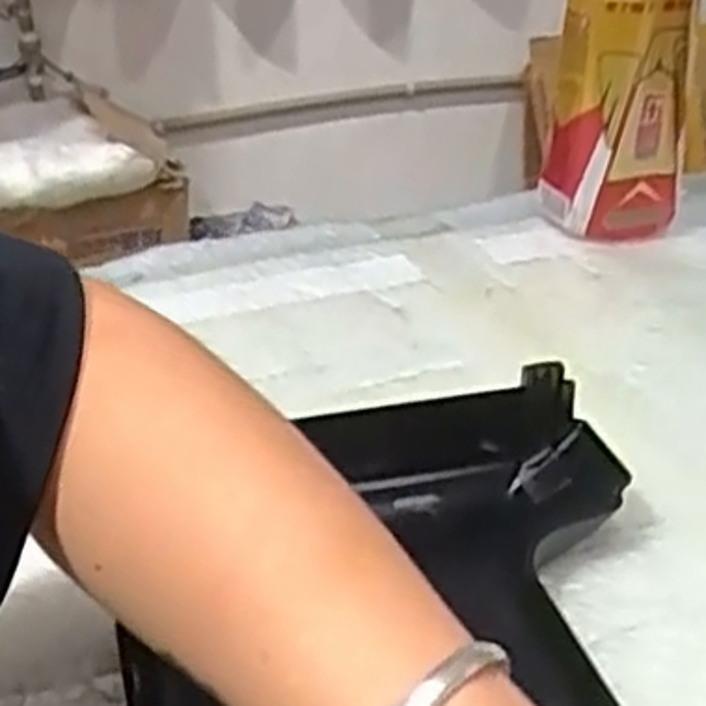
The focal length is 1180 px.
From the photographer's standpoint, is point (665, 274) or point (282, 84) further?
point (282, 84)

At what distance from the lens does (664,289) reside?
0.62m

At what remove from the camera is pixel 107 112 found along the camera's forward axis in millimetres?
1765

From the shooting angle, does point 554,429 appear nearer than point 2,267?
No

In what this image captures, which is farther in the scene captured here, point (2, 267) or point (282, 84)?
point (282, 84)

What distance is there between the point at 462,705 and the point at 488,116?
2.07 meters

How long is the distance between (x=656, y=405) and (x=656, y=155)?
0.608 feet

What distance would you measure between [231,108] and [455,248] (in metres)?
1.34

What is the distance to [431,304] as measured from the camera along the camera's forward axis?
606 mm

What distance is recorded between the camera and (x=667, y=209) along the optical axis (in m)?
0.68

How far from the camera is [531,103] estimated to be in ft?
7.13

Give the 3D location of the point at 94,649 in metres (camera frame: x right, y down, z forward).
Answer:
(-0.087, 0.099, 0.387)

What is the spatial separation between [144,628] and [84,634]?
0.390 ft

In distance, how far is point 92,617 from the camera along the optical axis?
399mm

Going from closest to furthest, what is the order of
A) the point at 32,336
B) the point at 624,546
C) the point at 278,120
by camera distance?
the point at 32,336 < the point at 624,546 < the point at 278,120

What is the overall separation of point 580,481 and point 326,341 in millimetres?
166

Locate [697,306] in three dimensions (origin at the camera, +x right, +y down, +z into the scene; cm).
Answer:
(16.9, -2.3, 60.7)

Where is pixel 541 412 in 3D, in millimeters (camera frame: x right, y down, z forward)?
(71, 23, 460)

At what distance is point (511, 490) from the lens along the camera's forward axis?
0.46m

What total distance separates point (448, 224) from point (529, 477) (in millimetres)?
278

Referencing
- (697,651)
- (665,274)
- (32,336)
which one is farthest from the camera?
(665,274)

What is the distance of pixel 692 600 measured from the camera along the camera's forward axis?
41.5 centimetres

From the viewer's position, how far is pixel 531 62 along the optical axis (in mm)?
2175
